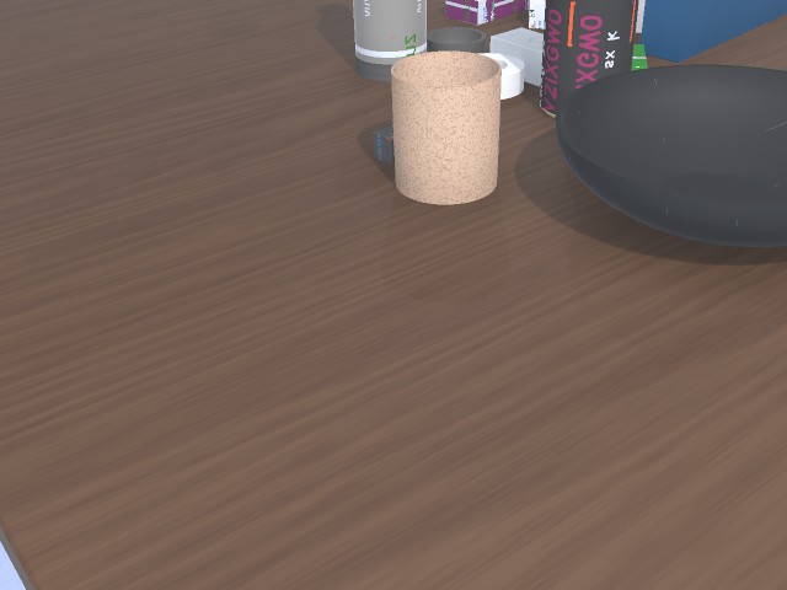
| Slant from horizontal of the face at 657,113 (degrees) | 45 |
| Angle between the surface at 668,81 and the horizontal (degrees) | 73 |
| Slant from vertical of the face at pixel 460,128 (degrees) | 0 |
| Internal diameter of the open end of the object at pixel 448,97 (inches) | 2.6 |
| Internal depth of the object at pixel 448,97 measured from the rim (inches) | 2.8 |
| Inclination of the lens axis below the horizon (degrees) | 32 |
